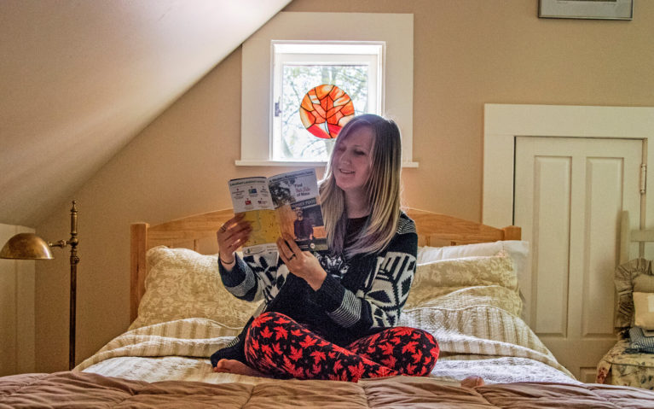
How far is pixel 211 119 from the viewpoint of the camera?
111 inches

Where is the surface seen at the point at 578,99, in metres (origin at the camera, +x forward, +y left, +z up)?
(2.87, -1.11, 0.46)

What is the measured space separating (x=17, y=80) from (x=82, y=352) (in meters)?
1.54

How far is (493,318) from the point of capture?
6.82 ft

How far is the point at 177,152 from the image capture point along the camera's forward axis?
281cm

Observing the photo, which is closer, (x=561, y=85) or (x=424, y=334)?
(x=424, y=334)

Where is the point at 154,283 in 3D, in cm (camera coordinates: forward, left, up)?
(233, 62, -28)

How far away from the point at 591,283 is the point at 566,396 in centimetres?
173

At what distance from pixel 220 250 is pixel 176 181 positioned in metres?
1.16

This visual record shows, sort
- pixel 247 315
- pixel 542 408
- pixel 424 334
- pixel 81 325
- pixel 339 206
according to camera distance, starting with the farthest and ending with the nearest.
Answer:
1. pixel 81 325
2. pixel 247 315
3. pixel 339 206
4. pixel 424 334
5. pixel 542 408

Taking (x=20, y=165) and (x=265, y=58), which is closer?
(x=20, y=165)

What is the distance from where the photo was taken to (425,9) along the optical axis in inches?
112

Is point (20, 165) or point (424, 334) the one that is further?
point (20, 165)

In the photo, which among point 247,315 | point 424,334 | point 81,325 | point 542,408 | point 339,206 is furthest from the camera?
point 81,325

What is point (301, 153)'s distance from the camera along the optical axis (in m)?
2.94

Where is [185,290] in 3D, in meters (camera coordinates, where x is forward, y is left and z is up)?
(2.30, 0.50, -0.30)

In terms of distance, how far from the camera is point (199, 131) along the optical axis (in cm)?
282

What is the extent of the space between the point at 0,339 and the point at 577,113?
2527 millimetres

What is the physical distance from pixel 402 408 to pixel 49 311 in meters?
2.10

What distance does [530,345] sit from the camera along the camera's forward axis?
2045 millimetres

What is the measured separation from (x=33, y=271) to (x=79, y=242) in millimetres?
224

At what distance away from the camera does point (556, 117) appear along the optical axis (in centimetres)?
284

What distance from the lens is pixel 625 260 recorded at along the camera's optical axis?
279cm
